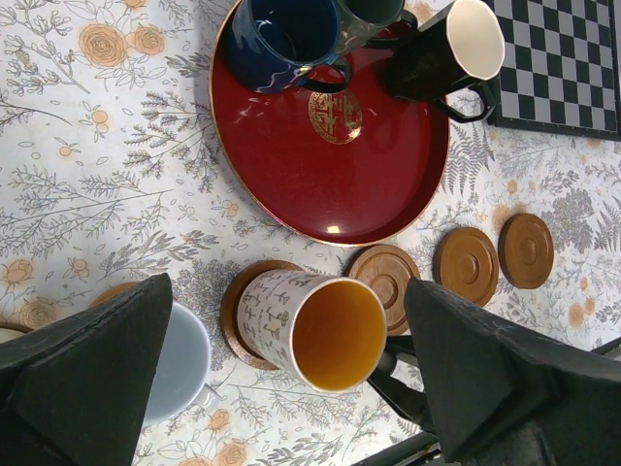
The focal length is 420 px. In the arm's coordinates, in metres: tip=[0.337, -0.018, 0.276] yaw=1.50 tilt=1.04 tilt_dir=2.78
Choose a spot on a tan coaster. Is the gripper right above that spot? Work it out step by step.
Tan coaster: at (234, 345)
Where the gripper would land: (168, 283)
Gap right in the image: about 0.062 m
Gap up in the image: about -0.059 m
Image right, in the arm's axes = (cos(yaw), sin(yaw)) = (cos(1.50), sin(1.50)) = (0.071, 0.997)
Image up, in the arm's axes = (-sin(yaw), cos(yaw)) = (-0.997, 0.071)
Move = gap right * image right + gap up * image up = 0.062 * (0.071, 0.997) + (-0.059) * (-0.997, 0.071) = (0.063, 0.058) m
Target = tip + move = (0.337, -0.018) + (0.063, 0.058) = (0.400, 0.040) m
Length of the move = sqrt(0.063^2 + 0.058^2) = 0.086 m
Lined up (within 0.02 m)? 0.086 >= 0.02, so no
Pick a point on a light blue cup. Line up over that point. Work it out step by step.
Light blue cup: at (179, 388)
Where the gripper would land: (168, 283)
Gap right in the image: about -0.005 m (measured in the arm's xy plane; from this camera angle, the point appears right of the landing spot)
Gap up in the image: about -0.074 m
Image right, in the arm's axes = (cos(yaw), sin(yaw)) = (cos(1.50), sin(1.50)) = (0.071, 0.997)
Image up, in the arm's axes = (-sin(yaw), cos(yaw)) = (-0.997, 0.071)
Move = gap right * image right + gap up * image up = -0.005 * (0.071, 0.997) + (-0.074) * (-0.997, 0.071) = (0.073, -0.010) m
Target = tip + move = (0.337, -0.018) + (0.073, -0.010) = (0.410, -0.028) m
Length of the move = sqrt(0.073^2 + (-0.010)^2) = 0.074 m
Lined up before moving (within 0.02 m)? 0.074 >= 0.02, so no
